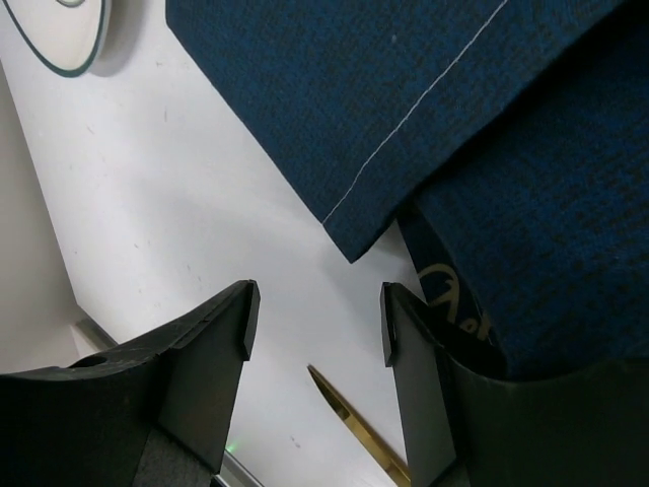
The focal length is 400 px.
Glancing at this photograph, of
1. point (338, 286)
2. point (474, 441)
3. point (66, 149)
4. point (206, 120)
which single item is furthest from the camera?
point (66, 149)

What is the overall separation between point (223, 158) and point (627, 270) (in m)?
0.177

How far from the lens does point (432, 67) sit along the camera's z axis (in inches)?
3.58

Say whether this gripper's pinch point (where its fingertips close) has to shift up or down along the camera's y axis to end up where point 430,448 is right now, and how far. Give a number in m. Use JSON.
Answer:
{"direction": "down", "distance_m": 0.024}

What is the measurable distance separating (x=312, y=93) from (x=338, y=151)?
0.020m

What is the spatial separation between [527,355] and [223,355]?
0.080 metres

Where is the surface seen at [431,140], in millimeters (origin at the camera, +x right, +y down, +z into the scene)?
(23, -23, 93)

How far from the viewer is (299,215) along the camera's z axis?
0.176 metres

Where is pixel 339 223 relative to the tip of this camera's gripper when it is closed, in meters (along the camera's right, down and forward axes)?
(0.008, -0.025, -0.020)

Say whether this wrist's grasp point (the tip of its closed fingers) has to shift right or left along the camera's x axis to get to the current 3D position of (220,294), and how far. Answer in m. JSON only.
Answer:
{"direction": "left", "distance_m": 0.031}

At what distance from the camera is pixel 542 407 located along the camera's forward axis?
1.75 inches

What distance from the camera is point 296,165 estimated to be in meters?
0.138

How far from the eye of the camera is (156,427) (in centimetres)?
7.2

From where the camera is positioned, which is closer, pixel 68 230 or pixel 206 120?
pixel 206 120

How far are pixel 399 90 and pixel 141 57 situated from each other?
0.600 ft

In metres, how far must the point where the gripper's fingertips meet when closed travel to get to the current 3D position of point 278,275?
0.056

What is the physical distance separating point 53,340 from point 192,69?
0.499 meters

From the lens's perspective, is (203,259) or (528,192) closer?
(528,192)

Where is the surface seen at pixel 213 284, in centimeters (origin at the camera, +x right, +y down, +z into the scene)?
(-7.5, 2.8, 25.0)

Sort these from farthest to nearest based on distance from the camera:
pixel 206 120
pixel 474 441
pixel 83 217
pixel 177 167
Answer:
1. pixel 83 217
2. pixel 177 167
3. pixel 206 120
4. pixel 474 441

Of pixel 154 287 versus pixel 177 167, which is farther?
pixel 154 287

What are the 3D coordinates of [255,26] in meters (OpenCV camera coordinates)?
(-0.026, -0.071, 0.131)

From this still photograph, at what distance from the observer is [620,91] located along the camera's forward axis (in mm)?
69

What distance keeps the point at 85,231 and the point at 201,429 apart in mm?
358

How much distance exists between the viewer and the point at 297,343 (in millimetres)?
210

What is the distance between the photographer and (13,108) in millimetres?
407

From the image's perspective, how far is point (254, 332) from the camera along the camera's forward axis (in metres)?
0.150
